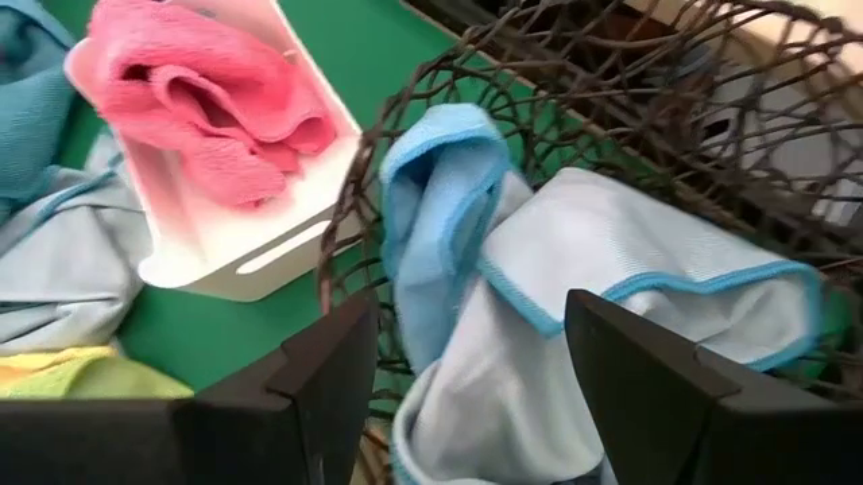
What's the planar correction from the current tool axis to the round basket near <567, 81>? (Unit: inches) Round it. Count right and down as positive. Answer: 3, -2
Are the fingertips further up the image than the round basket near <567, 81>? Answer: no
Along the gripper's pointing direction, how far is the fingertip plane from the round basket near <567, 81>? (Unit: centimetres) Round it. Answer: 19
